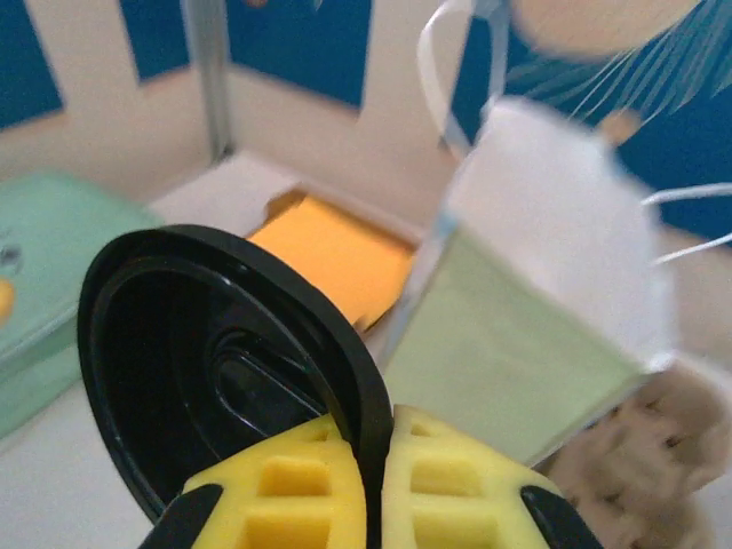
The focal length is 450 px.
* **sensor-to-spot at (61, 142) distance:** 575 mm
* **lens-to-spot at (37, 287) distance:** 418 mm
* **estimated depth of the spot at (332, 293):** 526 mm
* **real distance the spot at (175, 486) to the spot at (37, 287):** 390 mm
